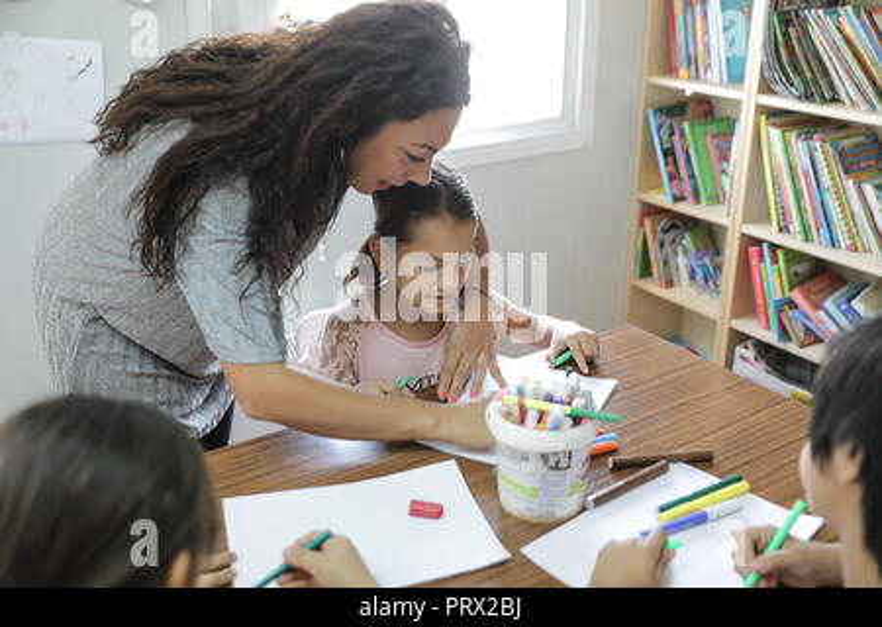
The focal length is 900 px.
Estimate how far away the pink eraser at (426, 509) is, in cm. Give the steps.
Edges: (408, 507), (443, 512)
Real size across the line of sight ≈ 4.4 cm
Size in pixels = √((443 - 408)² + (512 - 507)²) = 35 px
Distance from the camera = focal length × real size / size in pixels = 900 × 4.4 / 35 = 113.1 cm
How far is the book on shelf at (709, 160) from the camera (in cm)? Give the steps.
Edges: (709, 117), (708, 204)
Real size across the line of sight ≈ 26.8 cm
Size in pixels = √((709 - 708)² + (204 - 117)²) = 87 px
Distance from the camera = focal length × real size / size in pixels = 900 × 26.8 / 87 = 277.2 cm
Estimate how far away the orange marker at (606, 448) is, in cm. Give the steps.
Edges: (590, 451), (618, 445)
Real size across the line of sight ≈ 4.0 cm
Size in pixels = √((618 - 590)² + (451 - 445)²) = 29 px
Distance from the camera = focal length × real size / size in pixels = 900 × 4.0 / 29 = 124.1 cm
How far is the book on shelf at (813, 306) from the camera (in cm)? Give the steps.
Edges: (827, 271), (827, 340)
Real size across the line of sight ≈ 19.5 cm
Size in pixels = 340 - 271 = 69 px
Distance from the camera = focal length × real size / size in pixels = 900 × 19.5 / 69 = 254.3 cm
